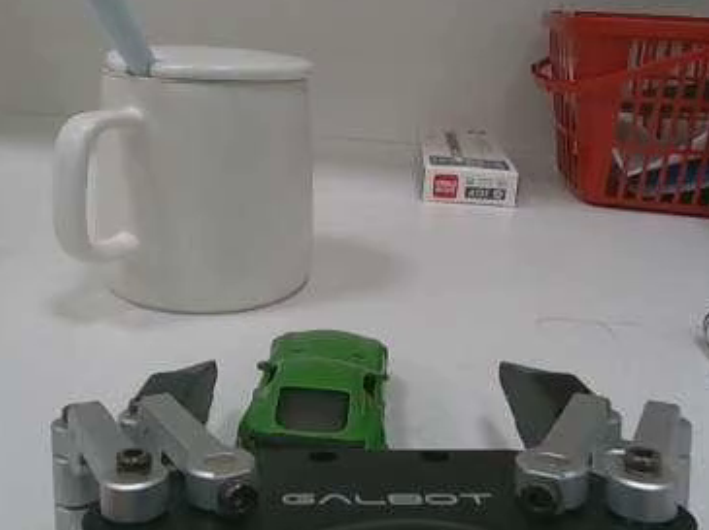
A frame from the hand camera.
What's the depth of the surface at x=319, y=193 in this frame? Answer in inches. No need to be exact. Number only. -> 19
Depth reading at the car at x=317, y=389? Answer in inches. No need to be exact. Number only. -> 8
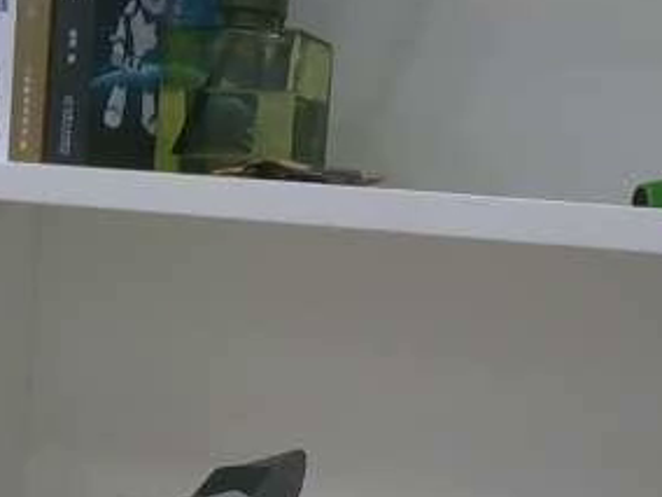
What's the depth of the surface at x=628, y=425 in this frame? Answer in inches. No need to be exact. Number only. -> 23
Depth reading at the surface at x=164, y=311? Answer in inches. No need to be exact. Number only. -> 27
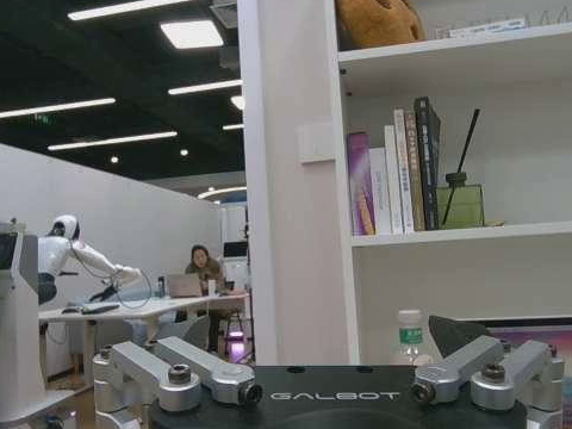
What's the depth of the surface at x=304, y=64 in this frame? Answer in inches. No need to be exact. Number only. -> 45
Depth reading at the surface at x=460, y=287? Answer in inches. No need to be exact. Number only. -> 40
